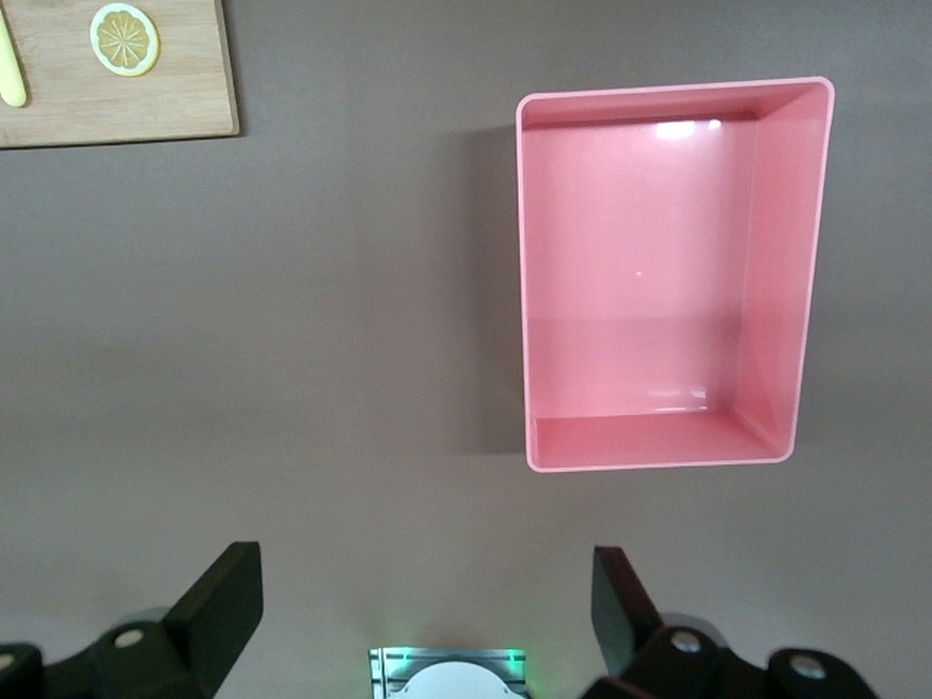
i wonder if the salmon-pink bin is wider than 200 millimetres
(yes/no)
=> yes
